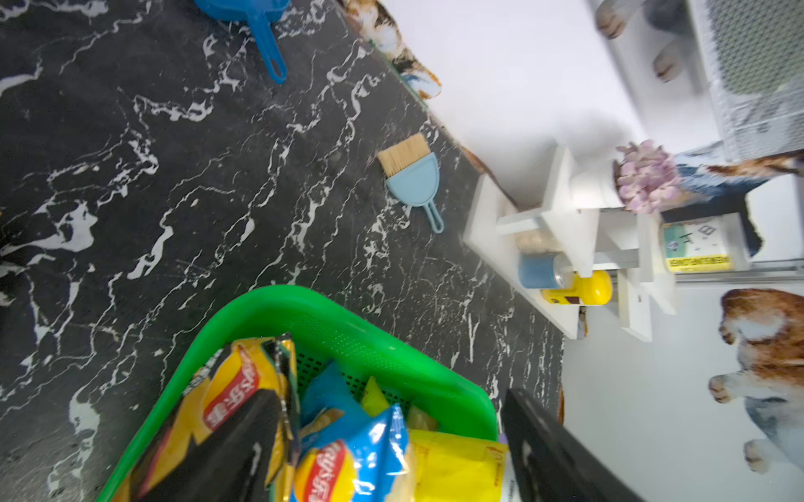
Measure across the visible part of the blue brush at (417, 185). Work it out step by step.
Actual span ≈ 15.6 cm
Edge pixels: (397, 144), (441, 232)
Span in pixels = √((441 − 397)² + (232 − 144)²) = 98 px
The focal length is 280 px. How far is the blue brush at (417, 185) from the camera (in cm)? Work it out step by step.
Distance = focal length × actual span ÷ span in pixels = 280 × 15.6 ÷ 98 = 44.6 cm
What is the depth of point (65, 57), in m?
0.24
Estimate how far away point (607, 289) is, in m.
0.56
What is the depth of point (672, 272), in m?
0.48
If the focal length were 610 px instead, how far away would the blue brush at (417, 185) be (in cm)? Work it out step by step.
Distance = focal length × actual span ÷ span in pixels = 610 × 15.6 ÷ 98 = 97.1 cm
